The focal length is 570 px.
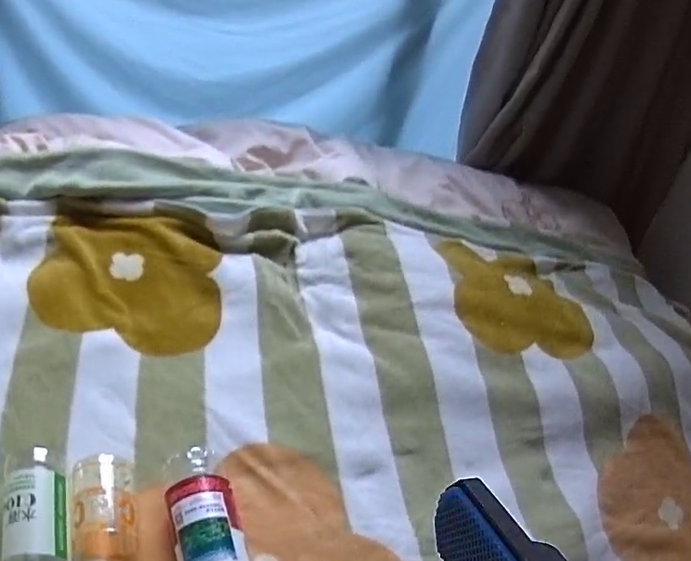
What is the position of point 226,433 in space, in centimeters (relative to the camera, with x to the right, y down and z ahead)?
(-12.7, 16.7, 60.1)

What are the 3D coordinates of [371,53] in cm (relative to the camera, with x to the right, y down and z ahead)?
(7.9, -50.1, 121.0)

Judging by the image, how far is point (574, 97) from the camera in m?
1.13

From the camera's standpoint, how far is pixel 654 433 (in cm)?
77.4

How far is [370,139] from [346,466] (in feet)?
2.98

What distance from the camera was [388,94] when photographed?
50.51 inches

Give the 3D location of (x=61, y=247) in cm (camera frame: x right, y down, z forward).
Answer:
(-37.8, -4.9, 70.2)

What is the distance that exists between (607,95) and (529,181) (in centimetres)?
28.2

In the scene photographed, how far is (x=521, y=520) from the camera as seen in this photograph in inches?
24.59

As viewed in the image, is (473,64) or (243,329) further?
(473,64)

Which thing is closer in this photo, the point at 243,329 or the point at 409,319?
the point at 243,329

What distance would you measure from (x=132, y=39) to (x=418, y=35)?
0.62 m

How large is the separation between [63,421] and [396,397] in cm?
39.3

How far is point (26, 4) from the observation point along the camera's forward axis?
914 millimetres

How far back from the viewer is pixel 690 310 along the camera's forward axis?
43.69 inches

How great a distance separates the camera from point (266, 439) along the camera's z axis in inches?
24.06

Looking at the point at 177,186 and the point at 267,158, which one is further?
the point at 267,158

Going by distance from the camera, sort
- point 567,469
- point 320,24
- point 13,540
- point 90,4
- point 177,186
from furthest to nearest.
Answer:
point 320,24
point 90,4
point 177,186
point 567,469
point 13,540

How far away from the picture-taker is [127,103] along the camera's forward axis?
3.685ft

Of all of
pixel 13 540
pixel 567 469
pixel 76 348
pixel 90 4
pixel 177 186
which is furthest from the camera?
pixel 90 4

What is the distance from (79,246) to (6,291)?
0.404ft

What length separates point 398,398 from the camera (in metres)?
0.70

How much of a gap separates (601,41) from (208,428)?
3.446 feet
